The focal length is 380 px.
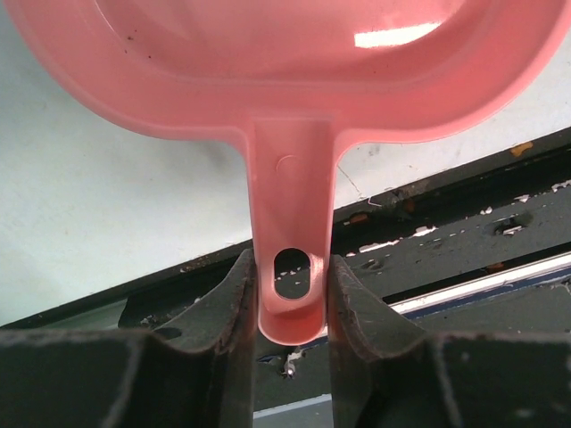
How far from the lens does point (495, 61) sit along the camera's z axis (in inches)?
4.10

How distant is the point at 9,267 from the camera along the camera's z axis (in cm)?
19.5

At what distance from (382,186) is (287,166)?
0.235 feet

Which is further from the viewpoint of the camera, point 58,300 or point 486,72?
point 58,300

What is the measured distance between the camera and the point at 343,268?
12.3 centimetres

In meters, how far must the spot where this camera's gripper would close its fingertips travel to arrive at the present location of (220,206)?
0.049

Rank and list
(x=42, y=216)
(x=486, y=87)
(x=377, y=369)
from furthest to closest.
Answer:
(x=42, y=216) → (x=486, y=87) → (x=377, y=369)

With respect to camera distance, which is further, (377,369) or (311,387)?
(311,387)

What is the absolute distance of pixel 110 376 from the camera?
32mm

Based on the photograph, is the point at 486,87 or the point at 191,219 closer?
the point at 486,87

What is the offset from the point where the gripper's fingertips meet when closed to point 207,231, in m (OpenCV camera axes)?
(-0.042, -0.010, 0.035)

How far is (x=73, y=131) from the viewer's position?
15.4cm

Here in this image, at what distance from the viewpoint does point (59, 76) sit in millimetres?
99

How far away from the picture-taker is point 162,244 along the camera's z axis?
0.620ft

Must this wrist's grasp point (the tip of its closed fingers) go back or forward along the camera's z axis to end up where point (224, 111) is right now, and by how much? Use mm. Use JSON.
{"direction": "back", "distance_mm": 38}

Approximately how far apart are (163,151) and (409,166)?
0.343ft

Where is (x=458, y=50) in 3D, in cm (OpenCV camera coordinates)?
(5.3, -5.0, 11.4)

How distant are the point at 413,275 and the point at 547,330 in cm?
10.5

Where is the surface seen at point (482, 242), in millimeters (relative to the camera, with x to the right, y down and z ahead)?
(101, 15, 191)

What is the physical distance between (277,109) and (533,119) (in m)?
0.114

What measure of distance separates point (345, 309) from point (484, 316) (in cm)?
16.8

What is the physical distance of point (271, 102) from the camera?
0.114m

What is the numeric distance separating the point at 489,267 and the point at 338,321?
15.0 centimetres

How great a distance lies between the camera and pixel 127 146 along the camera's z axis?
0.158 metres

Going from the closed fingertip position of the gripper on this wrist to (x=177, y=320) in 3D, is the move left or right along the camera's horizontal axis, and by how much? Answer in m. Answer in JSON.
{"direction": "left", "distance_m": 0.028}

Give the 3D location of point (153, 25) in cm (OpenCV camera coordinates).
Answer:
(-4.1, -5.8, 12.0)

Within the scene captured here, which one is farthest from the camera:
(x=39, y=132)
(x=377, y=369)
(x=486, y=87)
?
(x=39, y=132)
